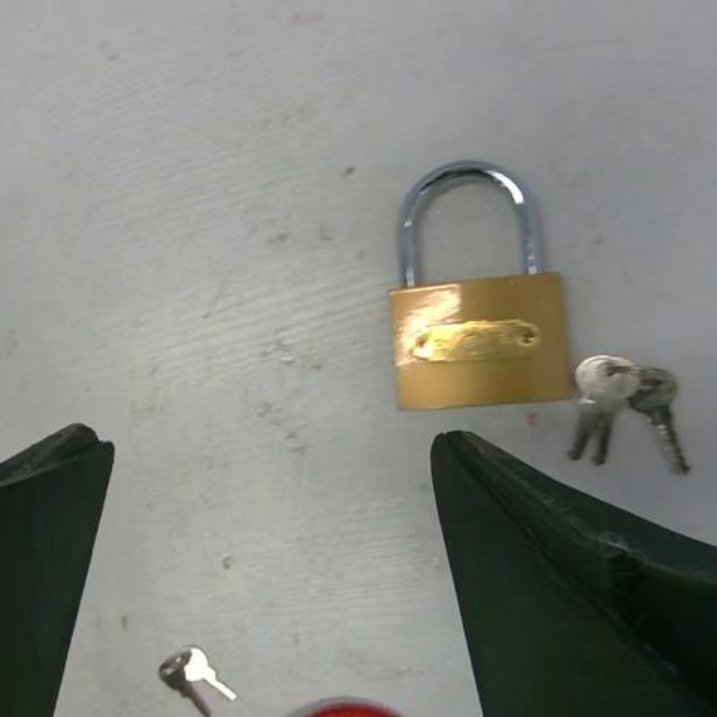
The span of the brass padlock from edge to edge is 6.2 centimeters.
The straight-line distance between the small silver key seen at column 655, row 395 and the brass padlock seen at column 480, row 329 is 7.3 centimeters.
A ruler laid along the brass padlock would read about 10.1 centimeters.
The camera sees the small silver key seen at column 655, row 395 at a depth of 25.4 centimeters.
